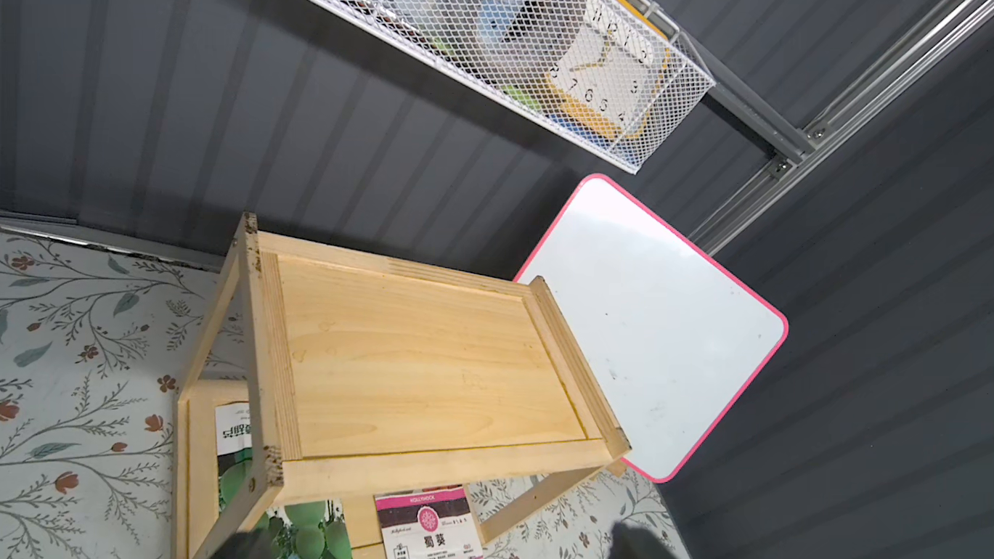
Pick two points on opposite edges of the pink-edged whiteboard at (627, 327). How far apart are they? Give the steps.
Actual size ≈ 34.2 cm
Edge pixels: (533, 252), (728, 407)
Size in the image = √((728 − 533)² + (407 − 252)²) = 249 px
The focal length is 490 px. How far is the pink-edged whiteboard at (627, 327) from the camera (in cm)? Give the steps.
Depth = focal length × actual size / size in the image = 490 × 34.2 / 249 = 67.3 cm
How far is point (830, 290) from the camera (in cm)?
69.1
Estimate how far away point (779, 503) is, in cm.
69.7
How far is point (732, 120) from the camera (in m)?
0.677
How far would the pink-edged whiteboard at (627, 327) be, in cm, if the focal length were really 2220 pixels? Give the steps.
Depth = focal length × actual size / size in the image = 2220 × 34.2 / 249 = 304.9 cm
